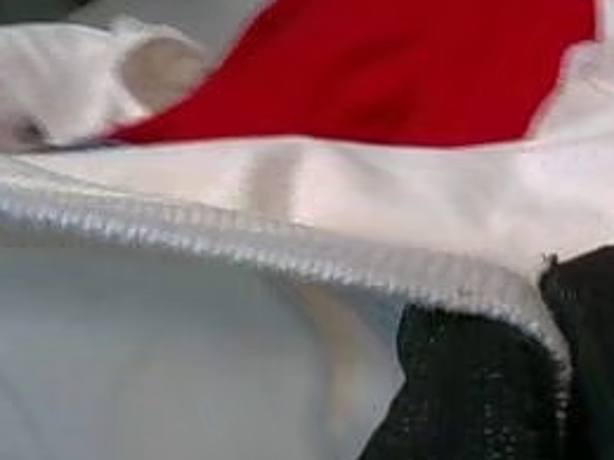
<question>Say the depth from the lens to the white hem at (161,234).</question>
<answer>3.2 inches</answer>
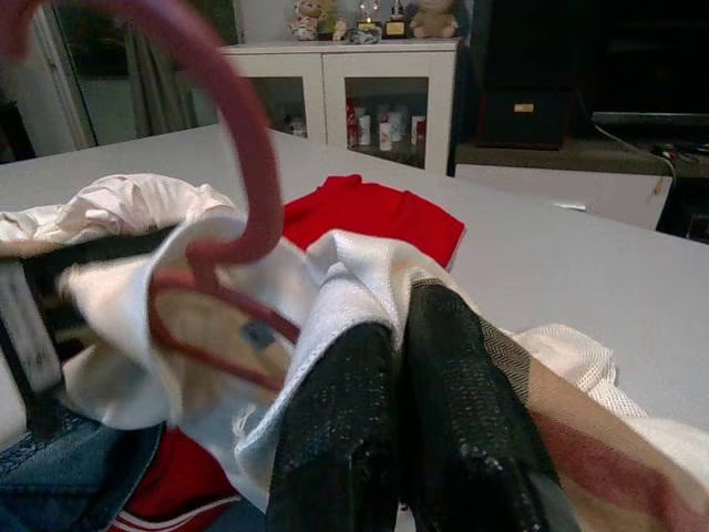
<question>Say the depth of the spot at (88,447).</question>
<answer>9.4 inches</answer>
